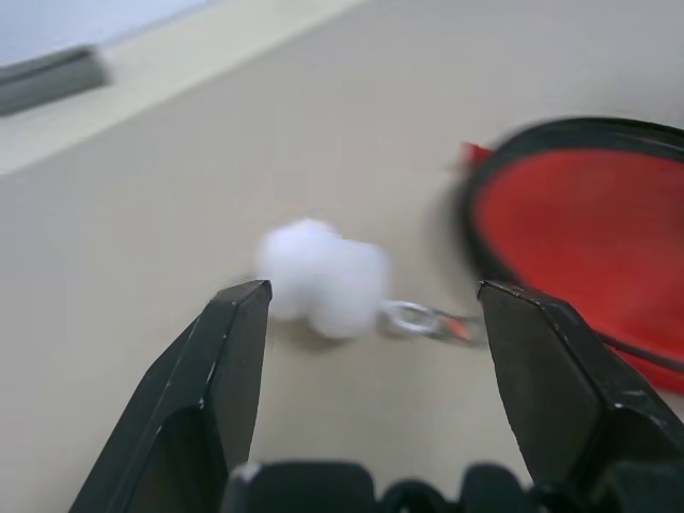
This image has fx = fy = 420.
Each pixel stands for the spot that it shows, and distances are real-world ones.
Input: how far the spot at (x=545, y=316) from the spot at (x=198, y=373)
Output: 59 mm
Input: What is the distance between the camera and the spot at (x=545, y=316)?
Output: 74 mm
Input: What distance is the spot at (x=602, y=404) from the camera at?
Output: 60 mm
Input: Work out how far the spot at (x=498, y=184) is from the camera's viewpoint.
Output: 227 mm
Input: Looking at this photo, what's the depth of the spot at (x=198, y=373)?
Output: 63 mm
